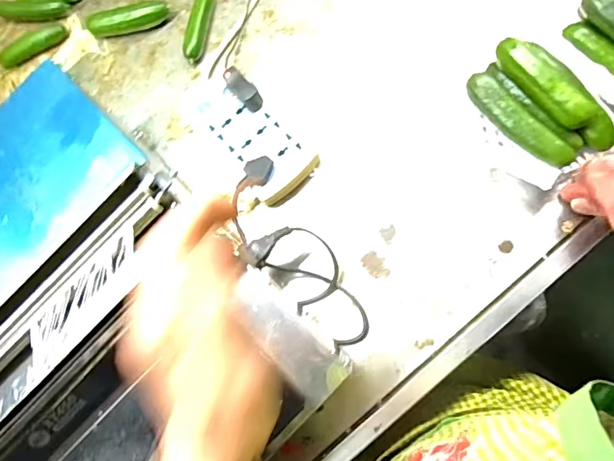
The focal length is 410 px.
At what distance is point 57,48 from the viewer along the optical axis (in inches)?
24.69

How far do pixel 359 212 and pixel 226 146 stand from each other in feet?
0.61

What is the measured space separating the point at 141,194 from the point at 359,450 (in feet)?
1.13

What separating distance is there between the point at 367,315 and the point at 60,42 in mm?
619

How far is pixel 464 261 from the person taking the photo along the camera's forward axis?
0.49 metres

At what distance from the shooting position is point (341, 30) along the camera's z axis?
1.849 ft

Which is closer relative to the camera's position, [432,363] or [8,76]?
[432,363]

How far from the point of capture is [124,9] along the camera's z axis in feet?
1.90

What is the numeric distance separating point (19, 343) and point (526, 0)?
69.2 centimetres

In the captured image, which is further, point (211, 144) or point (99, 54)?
point (99, 54)

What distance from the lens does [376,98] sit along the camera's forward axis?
20.90 inches

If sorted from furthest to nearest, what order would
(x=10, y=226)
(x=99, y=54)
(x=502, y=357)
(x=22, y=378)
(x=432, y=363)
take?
(x=502, y=357), (x=99, y=54), (x=432, y=363), (x=10, y=226), (x=22, y=378)

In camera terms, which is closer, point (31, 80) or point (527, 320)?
point (31, 80)

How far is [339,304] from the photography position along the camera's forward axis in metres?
0.49

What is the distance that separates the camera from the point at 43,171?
385mm

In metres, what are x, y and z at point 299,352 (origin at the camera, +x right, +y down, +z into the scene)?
(-0.008, 0.115, 0.389)

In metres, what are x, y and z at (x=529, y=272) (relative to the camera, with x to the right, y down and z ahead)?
(0.243, 0.046, 0.473)

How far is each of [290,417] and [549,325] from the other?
1.09 metres

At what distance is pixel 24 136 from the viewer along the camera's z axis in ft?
1.29

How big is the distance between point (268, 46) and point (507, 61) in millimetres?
301

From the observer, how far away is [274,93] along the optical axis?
1.746 feet

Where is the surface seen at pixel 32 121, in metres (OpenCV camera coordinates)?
(-0.276, -0.109, 0.393)

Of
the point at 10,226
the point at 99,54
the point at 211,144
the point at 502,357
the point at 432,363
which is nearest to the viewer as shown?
the point at 10,226
